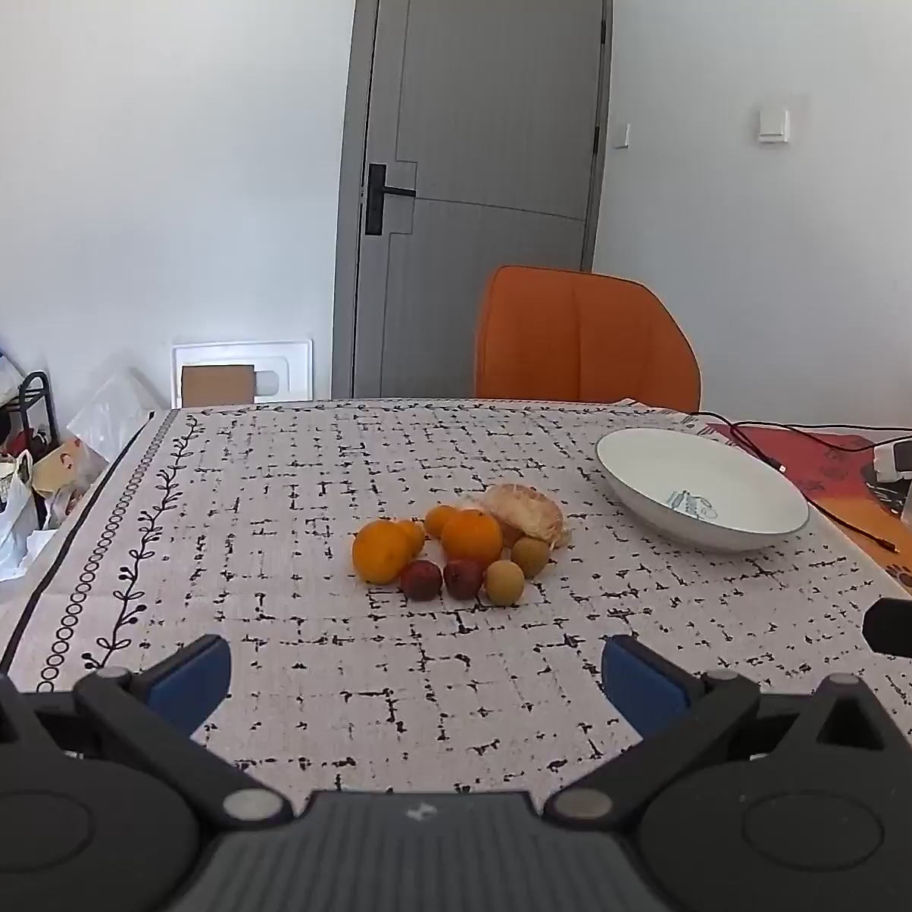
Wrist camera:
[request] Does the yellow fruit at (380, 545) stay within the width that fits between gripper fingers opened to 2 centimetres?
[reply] no
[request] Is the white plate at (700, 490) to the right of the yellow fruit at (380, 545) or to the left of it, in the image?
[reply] right
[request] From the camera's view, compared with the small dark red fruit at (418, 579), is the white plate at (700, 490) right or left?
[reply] right
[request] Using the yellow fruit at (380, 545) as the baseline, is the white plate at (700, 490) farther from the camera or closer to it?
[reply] farther
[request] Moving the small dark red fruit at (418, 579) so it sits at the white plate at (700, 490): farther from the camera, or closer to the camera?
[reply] farther
